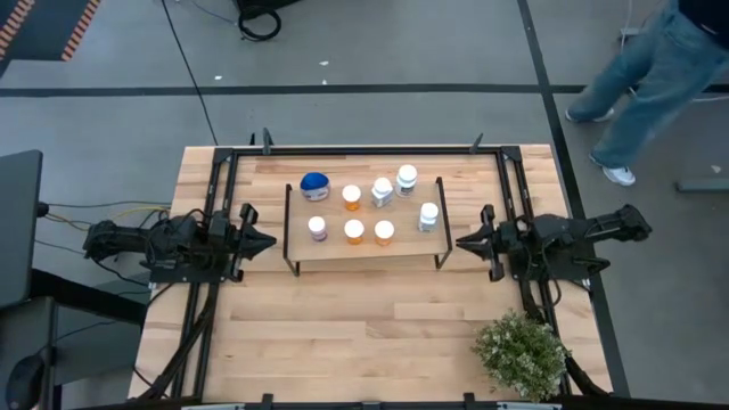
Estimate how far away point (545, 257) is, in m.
0.904
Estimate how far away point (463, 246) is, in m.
0.863
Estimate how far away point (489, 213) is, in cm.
87.0
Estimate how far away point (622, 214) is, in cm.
87.7
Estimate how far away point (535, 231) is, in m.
0.790
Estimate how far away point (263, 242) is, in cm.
81.5
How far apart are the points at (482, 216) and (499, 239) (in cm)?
9.7
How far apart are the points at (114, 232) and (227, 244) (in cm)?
30.1
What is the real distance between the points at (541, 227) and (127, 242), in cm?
94.7
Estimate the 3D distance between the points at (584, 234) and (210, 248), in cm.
87.2
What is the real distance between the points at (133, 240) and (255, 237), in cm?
29.8
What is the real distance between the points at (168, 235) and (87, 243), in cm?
31.1
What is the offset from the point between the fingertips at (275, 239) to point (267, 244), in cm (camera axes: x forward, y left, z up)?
-0.6, 1.7, -1.0
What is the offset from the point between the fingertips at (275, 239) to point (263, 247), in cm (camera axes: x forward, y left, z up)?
0.3, 2.7, -1.8
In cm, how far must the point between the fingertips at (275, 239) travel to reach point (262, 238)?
3.3
